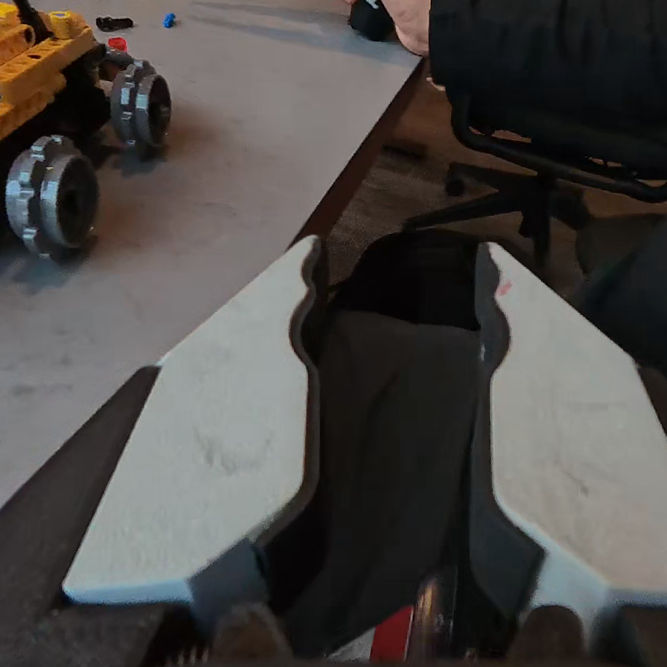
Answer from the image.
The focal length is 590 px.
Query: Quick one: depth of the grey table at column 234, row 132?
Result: Maybe 30.5 cm.
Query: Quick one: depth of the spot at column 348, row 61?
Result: Maybe 41.7 cm.
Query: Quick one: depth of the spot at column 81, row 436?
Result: Maybe 8.7 cm.
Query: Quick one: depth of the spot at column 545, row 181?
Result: Maybe 134.1 cm.
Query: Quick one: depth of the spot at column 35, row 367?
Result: Maybe 17.7 cm.
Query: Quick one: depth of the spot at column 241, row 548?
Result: Maybe 7.0 cm.
